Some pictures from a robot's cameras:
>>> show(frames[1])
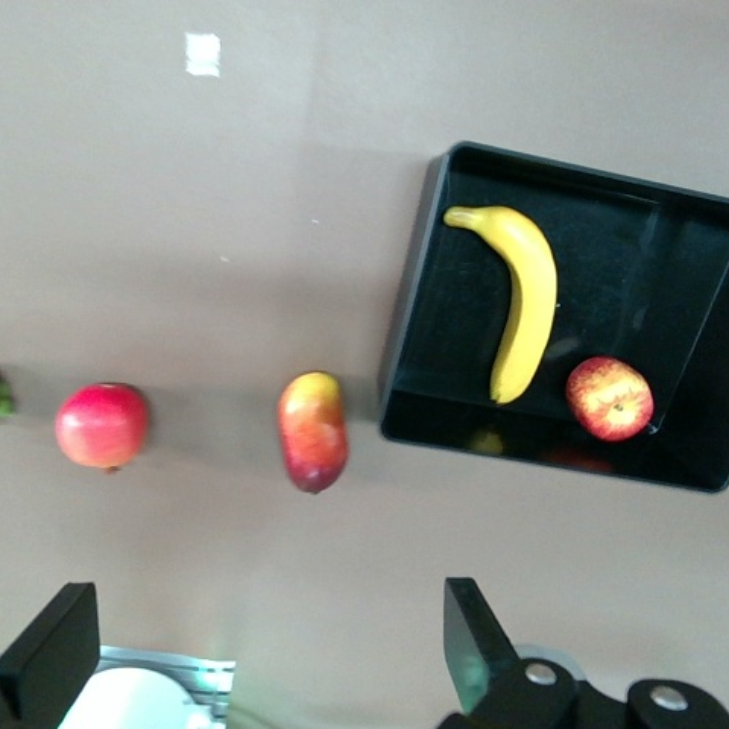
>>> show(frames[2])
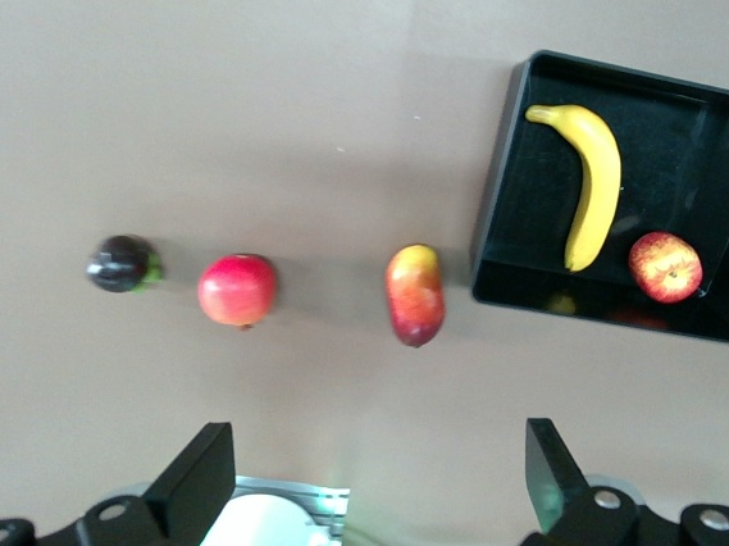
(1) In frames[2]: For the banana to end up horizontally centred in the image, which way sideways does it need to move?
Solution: Left
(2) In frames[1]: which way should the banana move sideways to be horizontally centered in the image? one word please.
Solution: Left
